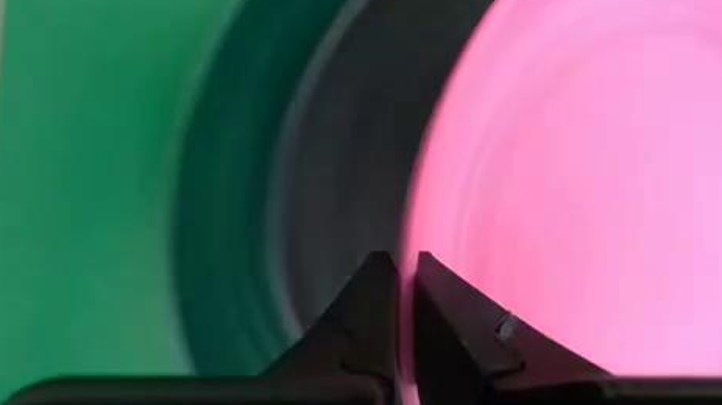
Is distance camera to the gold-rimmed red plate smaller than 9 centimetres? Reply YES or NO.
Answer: no gold-rimmed red plate visible
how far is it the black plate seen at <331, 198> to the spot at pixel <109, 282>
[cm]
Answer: 7
